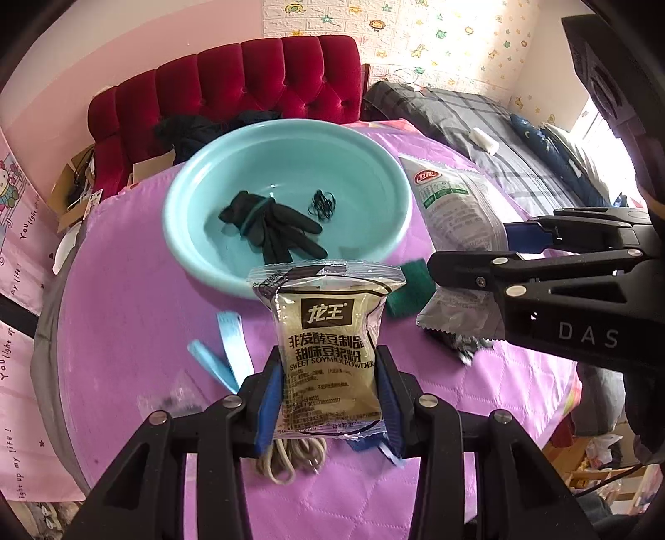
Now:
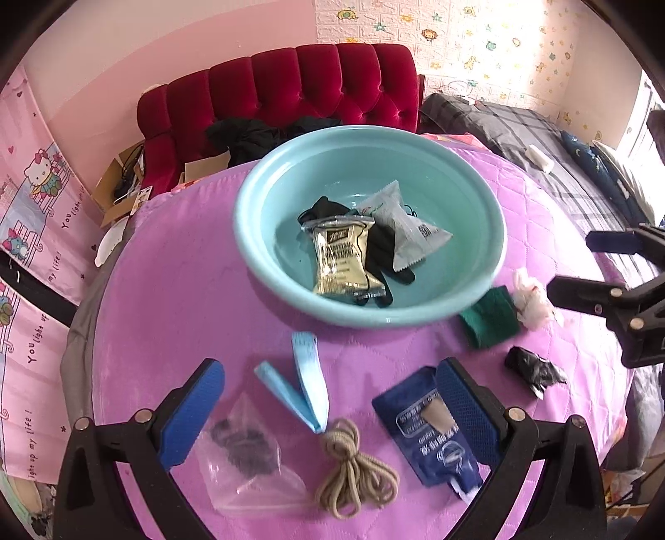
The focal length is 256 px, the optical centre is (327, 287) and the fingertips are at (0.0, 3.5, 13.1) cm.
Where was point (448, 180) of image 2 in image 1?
[365, 164]
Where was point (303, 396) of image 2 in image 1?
[228, 367]
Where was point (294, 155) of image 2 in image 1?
[221, 153]
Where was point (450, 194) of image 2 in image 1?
[366, 177]
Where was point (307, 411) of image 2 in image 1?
[231, 380]
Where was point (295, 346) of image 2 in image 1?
[219, 323]
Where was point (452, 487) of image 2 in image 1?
[383, 451]
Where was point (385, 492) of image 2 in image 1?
[315, 456]
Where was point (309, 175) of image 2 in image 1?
[236, 170]
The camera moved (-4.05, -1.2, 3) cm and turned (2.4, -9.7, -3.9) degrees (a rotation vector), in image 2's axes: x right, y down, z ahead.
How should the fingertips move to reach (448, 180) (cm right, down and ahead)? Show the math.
Match in image 1: (365, 164)
Lens distortion: too large to triangulate
Depth: about 27.1 cm
Right of the camera: about 14.9 cm
Down from the camera: about -13.2 cm
From the fingertips = (right, down, depth) - fingertips = (14.9, -13.2, 27.1) - (0.0, 3.5, 13.1) = (14.9, -16.7, 14.0) cm
Would the fingertips close on that exact spot? no
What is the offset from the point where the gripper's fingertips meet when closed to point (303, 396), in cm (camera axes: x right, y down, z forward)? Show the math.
Match in image 1: (228, 367)
Lens distortion: too large to triangulate
Depth: about 22.1 cm
Right of the camera: about -2.3 cm
Down from the camera: about 10.1 cm
From the fingertips = (right, down, depth) - fingertips = (-2.3, 10.1, 22.1) - (0.0, 3.5, 13.1) = (-2.3, 6.6, 9.0) cm
Would the fingertips close on that exact spot? no
